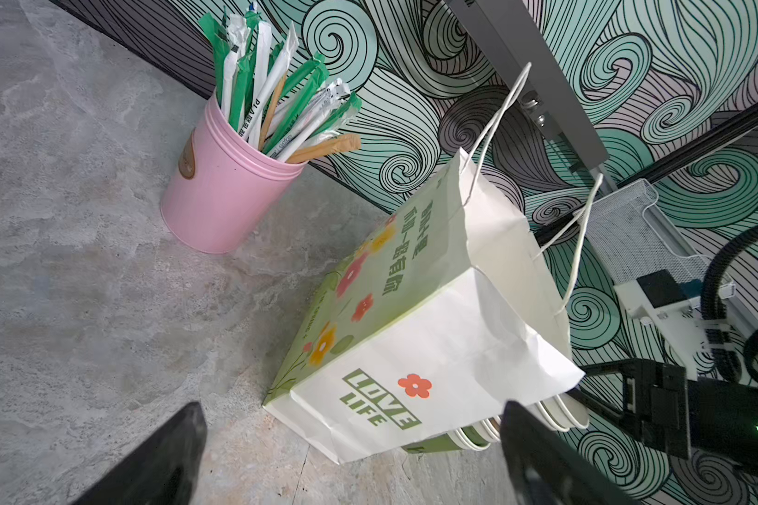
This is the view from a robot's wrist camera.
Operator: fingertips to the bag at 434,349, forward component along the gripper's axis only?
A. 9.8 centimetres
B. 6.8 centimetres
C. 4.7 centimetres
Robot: A
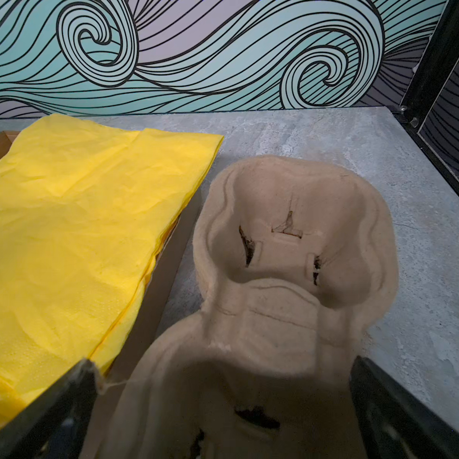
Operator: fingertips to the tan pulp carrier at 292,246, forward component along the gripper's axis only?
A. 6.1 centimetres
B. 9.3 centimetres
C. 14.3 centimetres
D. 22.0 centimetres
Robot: B
